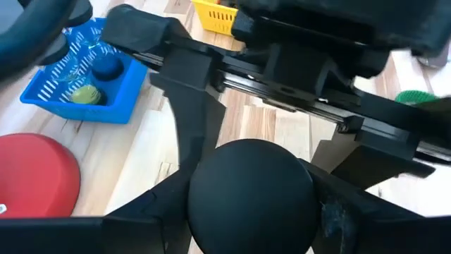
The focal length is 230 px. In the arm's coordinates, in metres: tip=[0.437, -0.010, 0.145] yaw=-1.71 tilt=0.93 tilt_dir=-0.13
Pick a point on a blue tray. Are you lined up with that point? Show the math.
Blue tray: at (46, 94)
Going straight down, the gripper lands at: (248, 169)
Offset right in the picture: about -0.231 m
Offset up in the picture: about 0.141 m
Picture right, in the arm's axes = (cos(yaw), sin(yaw)) = (cos(-1.71), sin(-1.71)) = (-0.139, -0.990)
Picture up, in the arm's axes = (-sin(yaw), cos(yaw)) = (0.990, -0.139)
Move = offset right * picture right + offset up * picture up = -0.231 * (-0.139, -0.990) + 0.141 * (0.990, -0.139) = (0.172, 0.209) m
New position = tip + move = (0.437, -0.010) + (0.172, 0.209) = (0.609, 0.199) m
Length of the move = sqrt(0.172^2 + 0.209^2) = 0.271 m
Lined up (within 0.02 m)? 0.271 >= 0.02, so no
